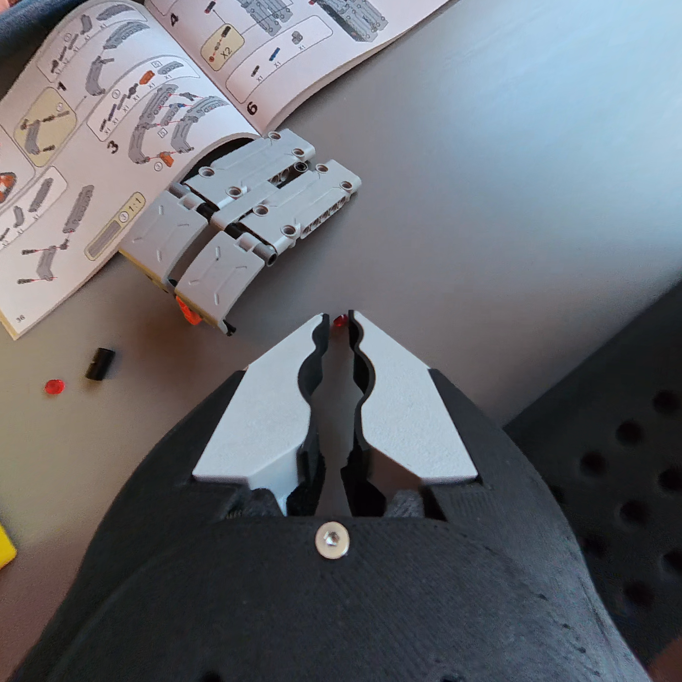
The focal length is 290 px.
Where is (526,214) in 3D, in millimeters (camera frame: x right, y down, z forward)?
(103, -70, 159)

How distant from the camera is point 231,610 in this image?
1.67 inches

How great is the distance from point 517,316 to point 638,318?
2.29 inches

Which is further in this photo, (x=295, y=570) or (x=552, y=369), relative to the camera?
(x=552, y=369)

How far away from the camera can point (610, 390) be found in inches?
5.02

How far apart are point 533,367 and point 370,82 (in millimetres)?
189

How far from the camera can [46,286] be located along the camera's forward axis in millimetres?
161

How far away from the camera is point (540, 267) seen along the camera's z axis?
15.5 cm

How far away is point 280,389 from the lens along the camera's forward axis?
87mm

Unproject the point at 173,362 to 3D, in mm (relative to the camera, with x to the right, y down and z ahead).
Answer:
(-91, 11, 155)

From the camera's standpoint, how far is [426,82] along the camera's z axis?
17.0 cm

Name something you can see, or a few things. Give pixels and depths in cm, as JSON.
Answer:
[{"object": "grey table", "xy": [480, 221], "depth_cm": 15.9}, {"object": "grey brick assembly", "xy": [239, 221], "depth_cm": 12.5}, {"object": "black connector", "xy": [100, 363], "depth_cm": 15.0}, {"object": "loose red stud", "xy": [54, 386], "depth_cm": 15.4}, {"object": "open instruction booklet", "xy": [111, 92], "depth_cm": 15.7}, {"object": "tiny red round stud", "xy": [340, 321], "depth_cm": 15.3}]

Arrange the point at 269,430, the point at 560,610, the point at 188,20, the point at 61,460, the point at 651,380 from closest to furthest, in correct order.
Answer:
the point at 560,610 → the point at 269,430 → the point at 651,380 → the point at 61,460 → the point at 188,20

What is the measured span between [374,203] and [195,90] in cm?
11.6

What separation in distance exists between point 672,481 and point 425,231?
0.511 ft

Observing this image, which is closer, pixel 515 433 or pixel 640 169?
pixel 515 433

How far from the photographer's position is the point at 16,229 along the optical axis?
0.541 feet

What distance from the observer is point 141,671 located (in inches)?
1.48
